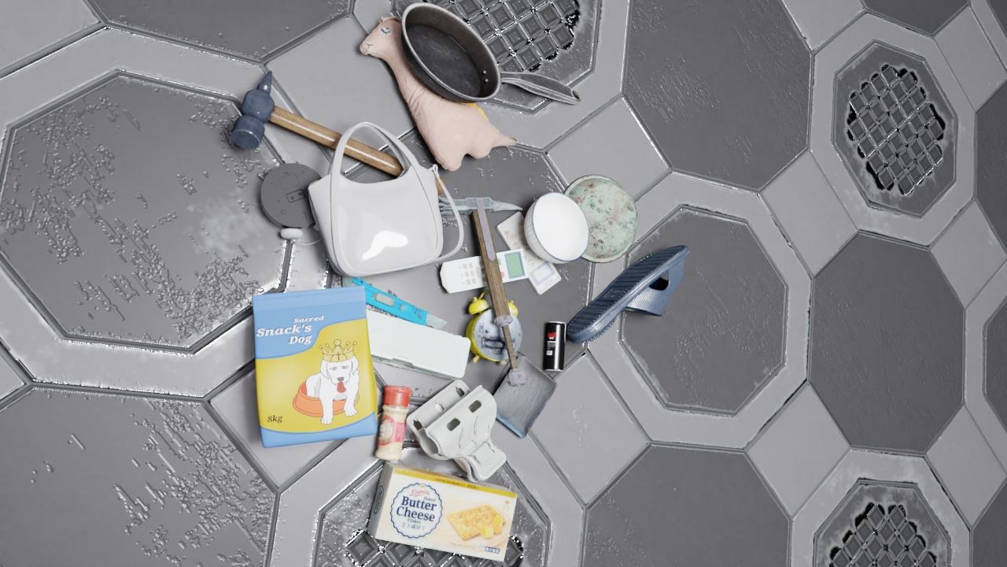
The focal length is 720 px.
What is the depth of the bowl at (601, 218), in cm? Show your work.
Edges: (589, 175), (614, 260)
Real size across the view ≈ 15.4 cm
Size in pixels = √((614 - 589)² + (260 - 175)²) = 89 px
Distance = focal length × real size / size in pixels = 720 × 15.4 / 89 = 124.6 cm
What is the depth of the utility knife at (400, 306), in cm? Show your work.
Edges: (341, 278), (442, 328)
Real size across the view ≈ 17.4 cm
Size in pixels = √((442 - 341)² + (328 - 278)²) = 113 px
Distance = focal length × real size / size in pixels = 720 × 17.4 / 113 = 110.9 cm
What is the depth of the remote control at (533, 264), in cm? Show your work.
Edges: (507, 218), (550, 288)
Real size across the view ≈ 13.7 cm
Size in pixels = √((550 - 507)² + (288 - 218)²) = 82 px
Distance = focal length × real size / size in pixels = 720 × 13.7 / 82 = 120.3 cm
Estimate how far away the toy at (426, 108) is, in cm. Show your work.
Edges: (365, 37), (482, 158)
Real size across the view ≈ 26.9 cm
Size in pixels = √((482 - 365)² + (158 - 37)²) = 168 px
Distance = focal length × real size / size in pixels = 720 × 26.9 / 168 = 115.3 cm
